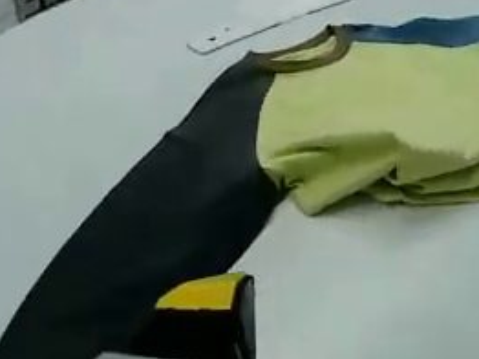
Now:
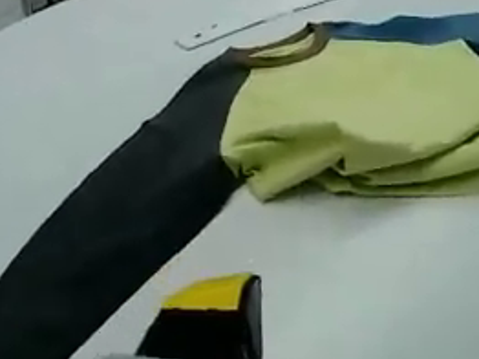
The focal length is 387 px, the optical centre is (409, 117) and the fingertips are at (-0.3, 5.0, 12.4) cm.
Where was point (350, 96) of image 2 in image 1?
[382, 101]
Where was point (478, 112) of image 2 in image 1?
out of view
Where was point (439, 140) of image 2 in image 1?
out of view
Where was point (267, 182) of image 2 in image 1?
[314, 194]
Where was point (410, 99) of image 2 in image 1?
[449, 104]
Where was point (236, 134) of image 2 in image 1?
[275, 144]
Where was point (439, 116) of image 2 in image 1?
out of view
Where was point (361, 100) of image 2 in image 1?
[395, 105]
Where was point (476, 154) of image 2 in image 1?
out of view
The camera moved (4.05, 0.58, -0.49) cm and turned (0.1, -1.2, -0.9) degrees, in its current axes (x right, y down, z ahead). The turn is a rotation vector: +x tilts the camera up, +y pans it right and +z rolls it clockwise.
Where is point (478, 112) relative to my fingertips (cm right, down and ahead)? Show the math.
In image 1: out of view, so can't triangulate
Estimated depth ≈ 31.1 cm
Right of the camera = (x - centre x) * depth / focal length = (478 - 409) * 31.1 / 387 = 5.5 cm
Down from the camera = (y - centre y) * depth / focal length = (112 - 117) * 31.1 / 387 = -0.4 cm
From the fingertips = (right, down, depth) - fingertips = (5.5, -0.4, 31.1) - (-0.3, 5.0, 12.4) = (5.8, -5.4, 18.7) cm
Between the fingers? no
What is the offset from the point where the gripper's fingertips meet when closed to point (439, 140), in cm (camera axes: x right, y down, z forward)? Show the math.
In image 1: out of view, so can't triangulate
Estimated depth ≈ 28.1 cm
Right of the camera = (x - centre x) * depth / focal length = (439 - 409) * 28.1 / 387 = 2.2 cm
Down from the camera = (y - centre y) * depth / focal length = (140 - 117) * 28.1 / 387 = 1.7 cm
From the fingertips = (right, down, depth) - fingertips = (2.2, 1.7, 28.1) - (-0.3, 5.0, 12.4) = (2.5, -3.3, 15.7) cm
Between the fingers? no
